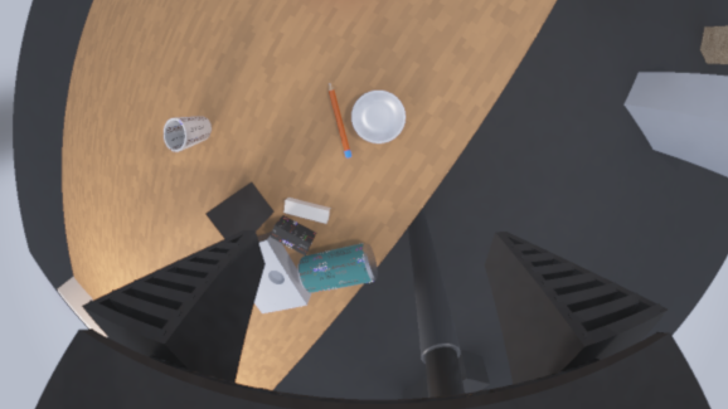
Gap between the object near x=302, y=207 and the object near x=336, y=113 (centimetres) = 9.0
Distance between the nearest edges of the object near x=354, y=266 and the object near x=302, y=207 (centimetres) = 4.6
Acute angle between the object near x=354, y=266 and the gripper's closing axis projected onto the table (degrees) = 17
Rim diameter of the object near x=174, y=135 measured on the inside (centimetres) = 4.7
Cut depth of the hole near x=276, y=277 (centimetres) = 1.3
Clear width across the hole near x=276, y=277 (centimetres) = 3.2
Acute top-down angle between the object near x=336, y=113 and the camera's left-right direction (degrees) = 76
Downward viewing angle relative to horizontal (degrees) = 68
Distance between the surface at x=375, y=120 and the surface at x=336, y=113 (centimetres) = 5.8
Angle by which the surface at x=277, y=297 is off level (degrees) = 0
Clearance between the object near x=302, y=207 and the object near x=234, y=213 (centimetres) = 2.4
